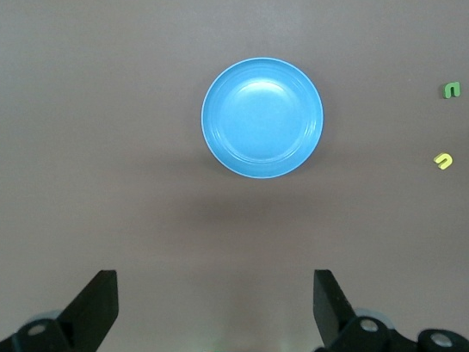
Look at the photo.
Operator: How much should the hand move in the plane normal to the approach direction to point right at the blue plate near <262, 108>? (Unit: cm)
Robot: 5.2 centimetres right; 9.7 centimetres up
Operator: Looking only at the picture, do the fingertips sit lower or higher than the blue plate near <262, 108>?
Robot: lower
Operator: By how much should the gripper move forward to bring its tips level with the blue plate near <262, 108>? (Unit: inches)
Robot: 15.9 inches
